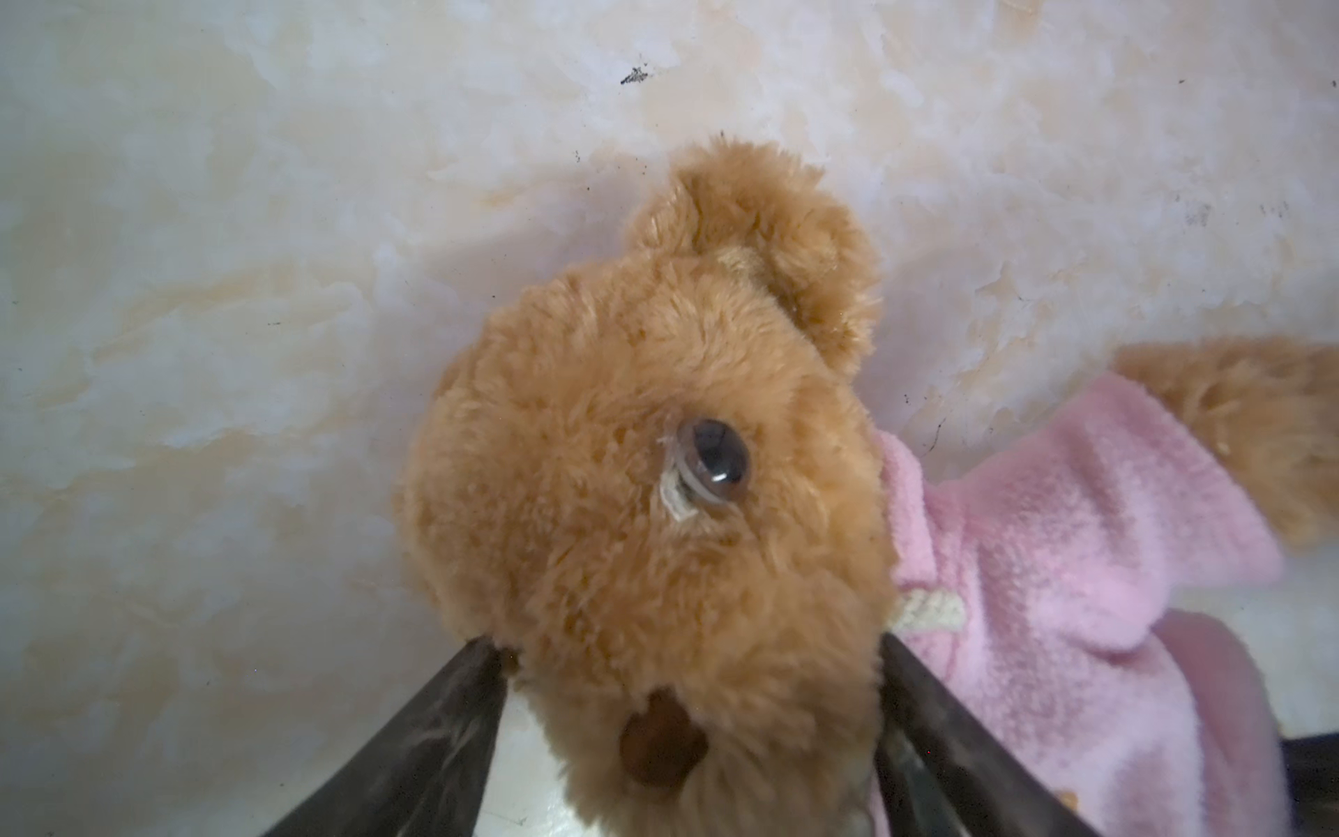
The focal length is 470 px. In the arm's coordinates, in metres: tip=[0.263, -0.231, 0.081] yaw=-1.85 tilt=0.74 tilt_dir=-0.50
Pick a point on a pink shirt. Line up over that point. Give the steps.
Pink shirt: pixel (1113, 687)
Where the gripper would land: (631, 610)
Gap right in the picture: about 0.088 m
Gap up in the picture: about -0.005 m
Picture right, in the arm's axes = (cos(yaw), sin(yaw)) = (cos(-1.85), sin(-1.85)) = (-0.276, -0.961)
Picture up, in the arm's axes = (-sin(yaw), cos(yaw)) = (0.961, -0.276)
Move = gap right * picture right + gap up * picture up = 0.088 * (-0.276, -0.961) + (-0.005) * (0.961, -0.276) = (-0.029, -0.083) m
Goal = tip + move = (0.263, -0.231) + (-0.029, -0.083) = (0.234, -0.314) m
Distance to move = sqrt((-0.029)^2 + (-0.083)^2) = 0.088 m
Lined up before the move (within 0.02 m)? 0.088 >= 0.02, so no
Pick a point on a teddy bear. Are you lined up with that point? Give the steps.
Teddy bear: pixel (667, 515)
Where the gripper would land: (631, 610)
Gap right in the picture: about -0.006 m, after correcting for the viewing angle (in raw pixels, the point is right of the landing spot)
Gap up in the picture: about 0.027 m
Picture right, in the arm's axes = (cos(yaw), sin(yaw)) = (cos(-1.85), sin(-1.85)) = (-0.276, -0.961)
Picture up, in the arm's axes = (-sin(yaw), cos(yaw)) = (0.961, -0.276)
Move = gap right * picture right + gap up * picture up = -0.006 * (-0.276, -0.961) + 0.027 * (0.961, -0.276) = (0.028, -0.002) m
Goal = tip + move = (0.263, -0.231) + (0.028, -0.002) = (0.291, -0.233) m
Distance to move = sqrt(0.028^2 + (-0.002)^2) = 0.028 m
Lined up (within 0.02 m)? 0.028 >= 0.02, so no
